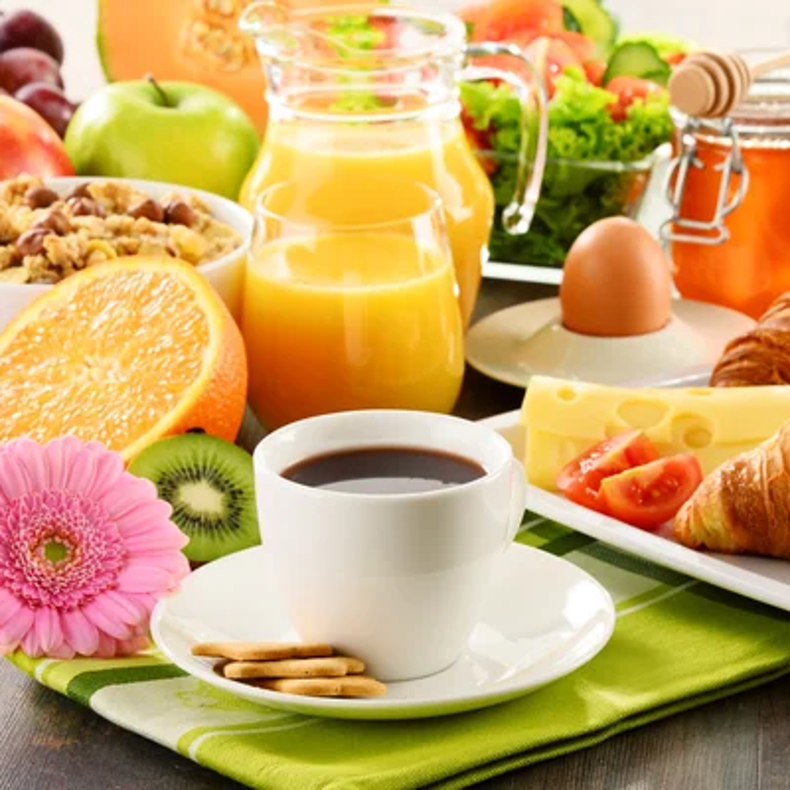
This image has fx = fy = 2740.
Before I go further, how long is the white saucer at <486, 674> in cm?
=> 14.0 cm
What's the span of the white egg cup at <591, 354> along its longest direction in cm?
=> 11.4 cm
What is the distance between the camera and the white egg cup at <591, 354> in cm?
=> 108.2 cm
